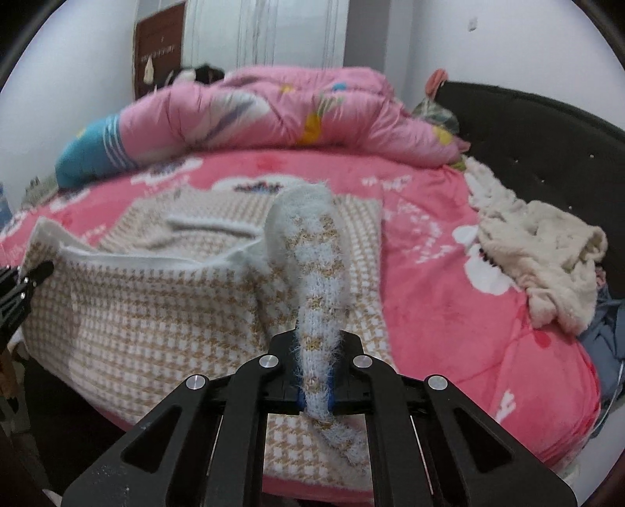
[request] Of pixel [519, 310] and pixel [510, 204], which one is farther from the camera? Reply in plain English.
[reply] Pixel [510, 204] is further.
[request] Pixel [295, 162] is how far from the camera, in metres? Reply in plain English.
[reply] Roughly 0.630 m.
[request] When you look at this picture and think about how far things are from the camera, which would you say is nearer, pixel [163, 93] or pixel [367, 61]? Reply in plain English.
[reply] Closer: pixel [163, 93]
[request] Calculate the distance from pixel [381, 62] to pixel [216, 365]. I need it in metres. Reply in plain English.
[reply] ~3.010 m
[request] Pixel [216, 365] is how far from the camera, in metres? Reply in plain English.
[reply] It's roughly 0.151 m from the lens.
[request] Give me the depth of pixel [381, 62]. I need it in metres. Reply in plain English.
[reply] It's roughly 1.979 m from the lens.
